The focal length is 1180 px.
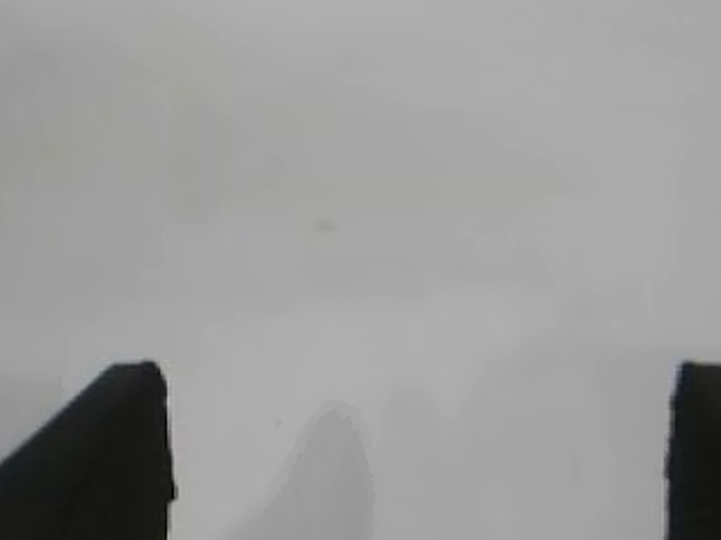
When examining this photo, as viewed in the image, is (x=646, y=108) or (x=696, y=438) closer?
(x=696, y=438)

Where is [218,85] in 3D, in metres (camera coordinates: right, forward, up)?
(-0.032, 0.268, 0.042)

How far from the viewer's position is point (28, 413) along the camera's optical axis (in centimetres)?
23.8

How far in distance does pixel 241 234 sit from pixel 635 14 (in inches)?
4.79

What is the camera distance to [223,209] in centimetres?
25.9

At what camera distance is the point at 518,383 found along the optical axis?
0.26 m

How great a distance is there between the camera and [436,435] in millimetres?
256

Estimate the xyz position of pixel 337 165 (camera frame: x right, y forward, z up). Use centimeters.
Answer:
(-0.5, 26.9, 2.4)

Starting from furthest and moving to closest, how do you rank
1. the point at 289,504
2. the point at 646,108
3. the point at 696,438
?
the point at 646,108, the point at 289,504, the point at 696,438

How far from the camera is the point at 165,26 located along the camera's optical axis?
27.0cm

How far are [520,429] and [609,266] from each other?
0.05 m

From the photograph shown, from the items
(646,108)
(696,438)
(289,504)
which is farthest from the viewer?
(646,108)

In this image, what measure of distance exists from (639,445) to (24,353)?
0.13 m

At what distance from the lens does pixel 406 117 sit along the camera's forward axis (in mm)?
277

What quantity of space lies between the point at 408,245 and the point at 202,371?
0.05 metres

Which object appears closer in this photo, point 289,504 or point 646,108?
point 289,504

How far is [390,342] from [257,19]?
3.23 inches

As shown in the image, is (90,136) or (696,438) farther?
(90,136)

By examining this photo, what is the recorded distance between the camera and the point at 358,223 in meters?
0.27

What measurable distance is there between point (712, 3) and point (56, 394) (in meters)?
0.19

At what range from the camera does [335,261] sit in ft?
0.86

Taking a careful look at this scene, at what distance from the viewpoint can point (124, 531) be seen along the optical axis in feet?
0.36

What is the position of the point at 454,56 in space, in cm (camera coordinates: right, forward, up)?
(2.3, 28.5, 5.2)
